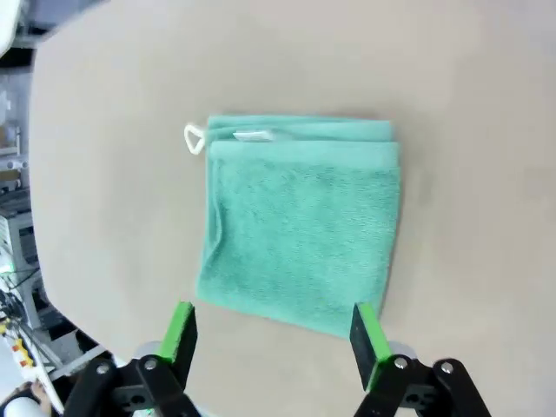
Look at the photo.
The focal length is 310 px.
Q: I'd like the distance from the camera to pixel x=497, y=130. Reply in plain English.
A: Approximately 0.188 metres.
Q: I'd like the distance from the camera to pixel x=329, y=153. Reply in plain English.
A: Approximately 0.235 metres.
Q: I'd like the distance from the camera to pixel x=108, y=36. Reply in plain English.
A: Approximately 0.344 metres.
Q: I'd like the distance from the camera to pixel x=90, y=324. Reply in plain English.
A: Approximately 0.515 metres.
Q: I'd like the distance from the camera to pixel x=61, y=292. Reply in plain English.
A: Approximately 0.560 metres.
